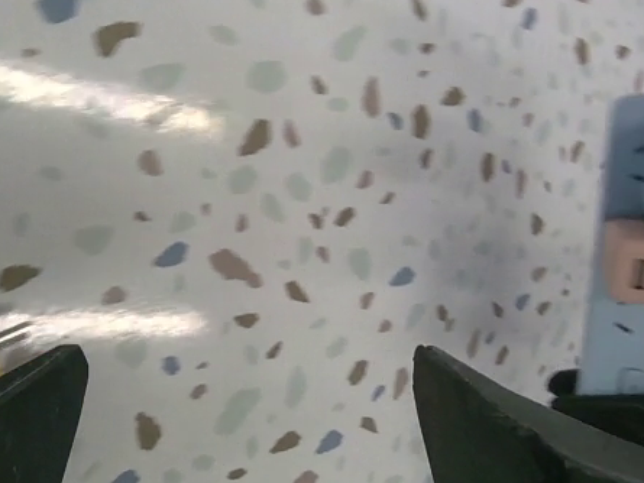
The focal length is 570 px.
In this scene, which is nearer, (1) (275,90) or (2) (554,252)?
(1) (275,90)

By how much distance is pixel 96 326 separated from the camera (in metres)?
0.22

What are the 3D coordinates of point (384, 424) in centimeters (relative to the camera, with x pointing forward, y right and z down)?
(34.3, 3.8, 11.2)

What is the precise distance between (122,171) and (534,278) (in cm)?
32.0

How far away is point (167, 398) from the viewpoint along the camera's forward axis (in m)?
0.24

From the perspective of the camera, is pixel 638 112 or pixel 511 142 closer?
pixel 638 112

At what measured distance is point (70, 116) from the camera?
0.20 m

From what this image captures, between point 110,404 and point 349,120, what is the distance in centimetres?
17.5

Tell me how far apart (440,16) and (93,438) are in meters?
0.28

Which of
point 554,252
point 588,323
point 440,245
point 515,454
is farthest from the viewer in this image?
point 554,252

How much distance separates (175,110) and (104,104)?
0.03 meters

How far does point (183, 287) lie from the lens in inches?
9.50

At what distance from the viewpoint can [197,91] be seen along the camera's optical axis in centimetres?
23.3

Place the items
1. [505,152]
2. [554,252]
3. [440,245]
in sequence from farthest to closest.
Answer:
[554,252] > [505,152] > [440,245]

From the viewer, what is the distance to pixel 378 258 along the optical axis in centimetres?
31.7

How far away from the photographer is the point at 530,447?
0.08m

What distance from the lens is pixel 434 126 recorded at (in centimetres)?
33.1

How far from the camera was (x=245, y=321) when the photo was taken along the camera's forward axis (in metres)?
0.27

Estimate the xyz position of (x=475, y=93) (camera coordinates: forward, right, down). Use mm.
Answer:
(350, 92, -89)

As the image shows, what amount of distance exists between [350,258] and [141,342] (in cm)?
12.1

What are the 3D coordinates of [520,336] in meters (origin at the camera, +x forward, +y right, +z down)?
(0.428, 0.147, 0.071)

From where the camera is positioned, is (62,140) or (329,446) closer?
(62,140)

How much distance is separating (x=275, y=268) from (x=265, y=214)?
2.7 centimetres
